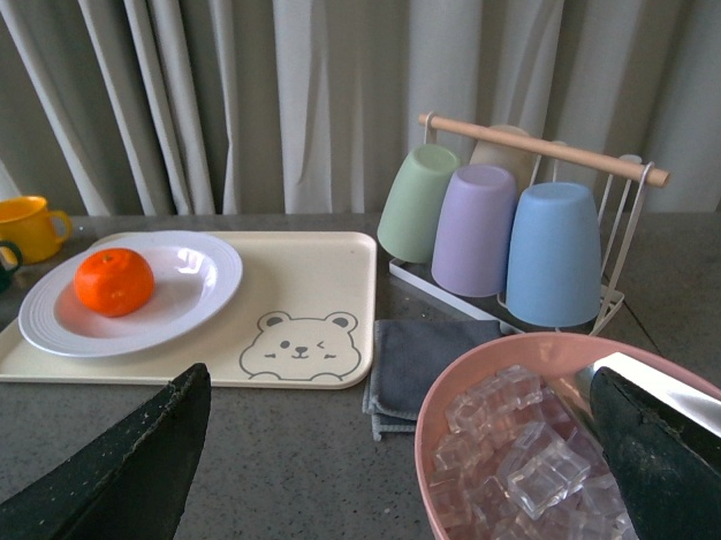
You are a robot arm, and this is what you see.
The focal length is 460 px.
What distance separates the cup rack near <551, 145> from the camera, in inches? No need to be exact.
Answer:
16
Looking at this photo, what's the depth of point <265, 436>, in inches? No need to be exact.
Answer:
14
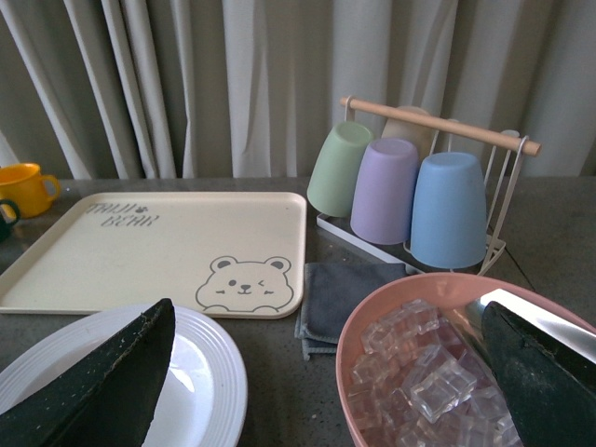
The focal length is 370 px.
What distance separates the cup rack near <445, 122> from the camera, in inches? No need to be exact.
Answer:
16
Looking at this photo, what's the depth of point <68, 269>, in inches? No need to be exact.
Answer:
19
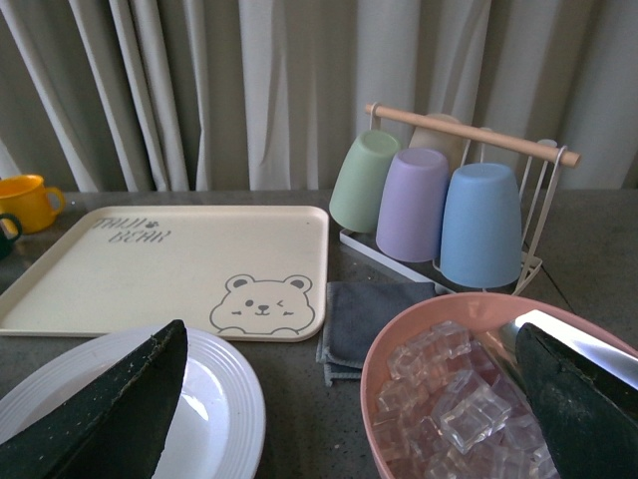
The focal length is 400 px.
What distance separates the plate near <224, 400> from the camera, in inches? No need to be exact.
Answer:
13
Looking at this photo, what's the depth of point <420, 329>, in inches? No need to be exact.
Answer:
12
